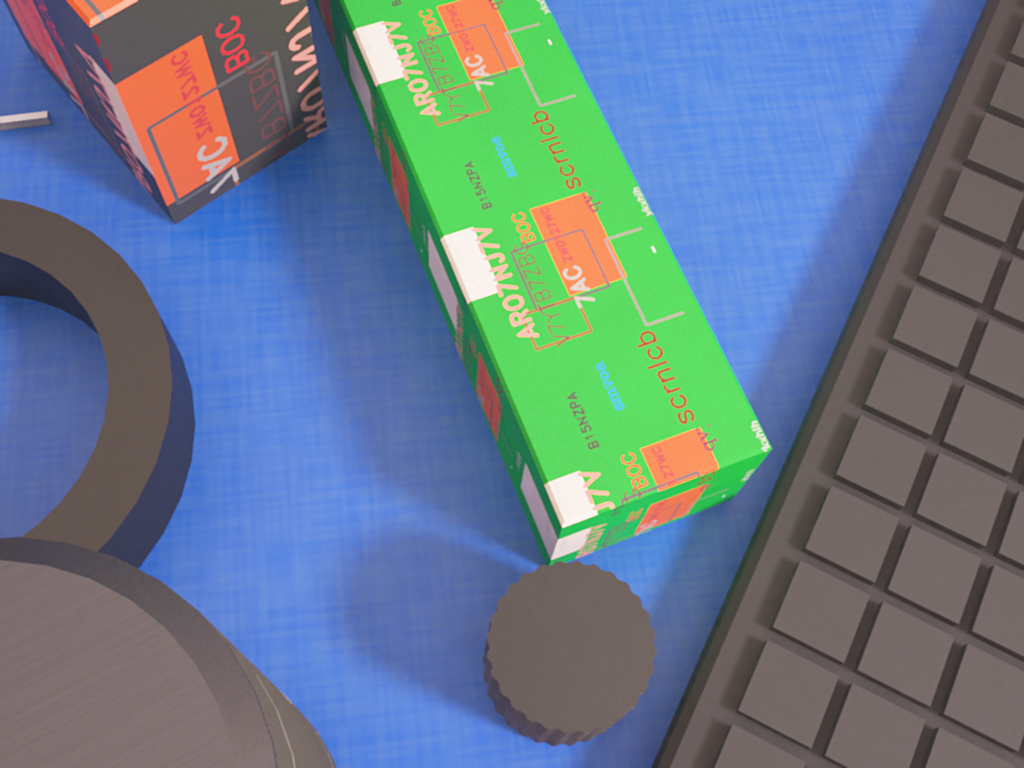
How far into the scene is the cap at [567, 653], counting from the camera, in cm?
21.8
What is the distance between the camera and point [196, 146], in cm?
26.4
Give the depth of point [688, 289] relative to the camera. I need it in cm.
24.1
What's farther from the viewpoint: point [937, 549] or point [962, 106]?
point [962, 106]
